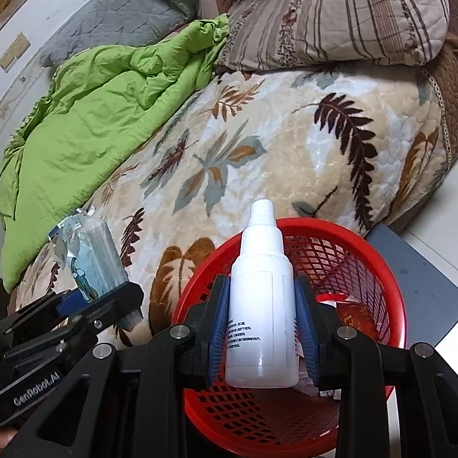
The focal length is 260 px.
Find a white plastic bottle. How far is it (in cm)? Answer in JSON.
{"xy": [260, 334], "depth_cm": 9.4}
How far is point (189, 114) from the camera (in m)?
0.568
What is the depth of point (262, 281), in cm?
10.7
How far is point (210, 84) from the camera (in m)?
0.636
